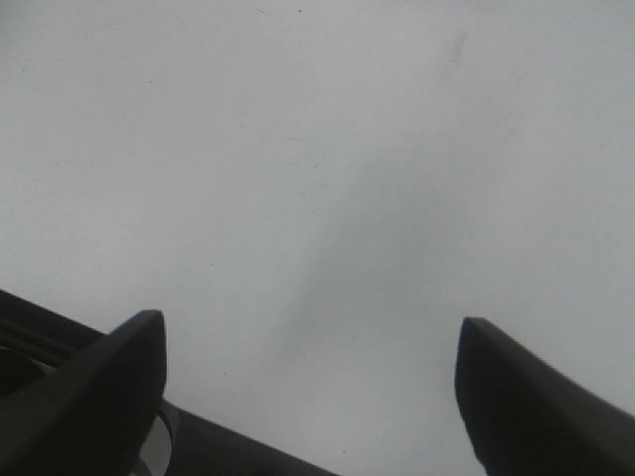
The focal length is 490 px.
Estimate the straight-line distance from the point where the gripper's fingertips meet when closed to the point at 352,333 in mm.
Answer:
238

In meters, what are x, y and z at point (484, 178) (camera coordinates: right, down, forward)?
(0.126, -0.031, 0.377)

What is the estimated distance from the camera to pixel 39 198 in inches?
12.69

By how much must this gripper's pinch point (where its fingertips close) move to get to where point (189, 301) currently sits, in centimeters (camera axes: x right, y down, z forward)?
(-8.7, 2.4, 21.5)

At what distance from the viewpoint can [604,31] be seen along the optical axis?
0.403m

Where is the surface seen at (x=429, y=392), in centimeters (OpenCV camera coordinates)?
(7.9, 12.4, 35.8)

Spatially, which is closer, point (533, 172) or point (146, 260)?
point (146, 260)

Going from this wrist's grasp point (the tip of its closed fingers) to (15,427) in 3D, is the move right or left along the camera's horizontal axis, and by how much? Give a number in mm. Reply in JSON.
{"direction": "left", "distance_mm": 45}

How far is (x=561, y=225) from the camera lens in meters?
0.385

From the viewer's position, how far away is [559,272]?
15.06 inches

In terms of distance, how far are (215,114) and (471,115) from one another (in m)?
0.191

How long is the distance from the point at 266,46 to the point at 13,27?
163 millimetres

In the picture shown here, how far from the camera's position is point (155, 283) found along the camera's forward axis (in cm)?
33.2

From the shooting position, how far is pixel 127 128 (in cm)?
33.3

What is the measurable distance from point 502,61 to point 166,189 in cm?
26.9

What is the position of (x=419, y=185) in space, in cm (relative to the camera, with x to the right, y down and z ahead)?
(7.5, -2.5, 36.8)

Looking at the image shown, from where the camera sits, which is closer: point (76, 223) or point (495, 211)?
point (76, 223)

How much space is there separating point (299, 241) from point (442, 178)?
11.8cm

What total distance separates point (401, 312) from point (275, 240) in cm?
10.5

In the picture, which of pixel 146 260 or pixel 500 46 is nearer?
pixel 146 260

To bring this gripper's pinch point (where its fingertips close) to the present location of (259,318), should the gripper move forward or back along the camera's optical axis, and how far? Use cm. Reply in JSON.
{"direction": "forward", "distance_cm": 22.1}

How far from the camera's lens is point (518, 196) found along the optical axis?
381mm

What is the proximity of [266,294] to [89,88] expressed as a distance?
0.180 meters

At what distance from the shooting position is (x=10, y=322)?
31.6cm

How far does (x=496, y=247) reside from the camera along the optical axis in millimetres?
375
